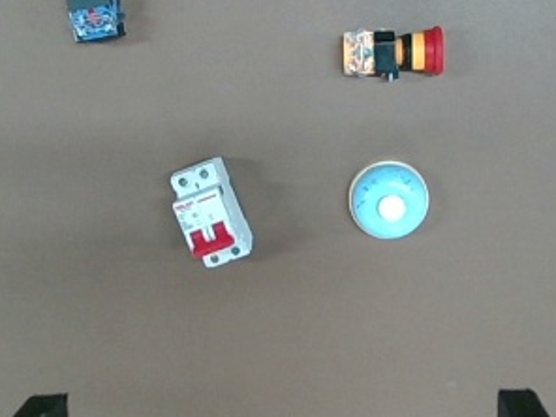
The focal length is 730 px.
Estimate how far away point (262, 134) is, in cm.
59.0
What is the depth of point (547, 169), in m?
0.591
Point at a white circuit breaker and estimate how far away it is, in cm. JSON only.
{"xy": [207, 211], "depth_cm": 53.3}
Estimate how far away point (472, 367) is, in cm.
61.2
